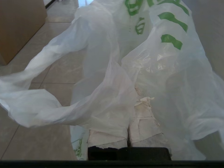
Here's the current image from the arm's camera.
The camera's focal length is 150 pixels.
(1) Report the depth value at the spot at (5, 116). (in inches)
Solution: 35.5 inches.
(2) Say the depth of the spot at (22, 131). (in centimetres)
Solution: 83.2 centimetres.
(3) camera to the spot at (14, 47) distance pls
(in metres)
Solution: 1.389 metres.
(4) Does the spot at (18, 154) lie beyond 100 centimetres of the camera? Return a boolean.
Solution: False
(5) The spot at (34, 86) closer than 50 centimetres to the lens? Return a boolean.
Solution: False
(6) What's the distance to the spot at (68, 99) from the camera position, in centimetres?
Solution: 100.7 centimetres.
